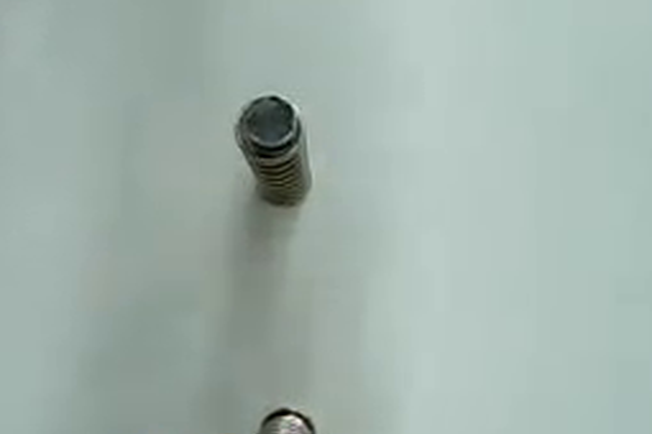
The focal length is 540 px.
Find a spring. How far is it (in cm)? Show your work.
Location: (272, 136)
Endpoints: (248, 162), (305, 139)
Apparent span = √((305 - 248)² + (162 - 139)²) = 61 px
True span ≈ 1.4 cm
Distance from the camera = focal length × true span / apparent span = 540 × 1.4 / 61 = 12.4 cm
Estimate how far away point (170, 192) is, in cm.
17.3
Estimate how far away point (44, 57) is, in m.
0.189
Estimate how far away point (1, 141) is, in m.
0.183
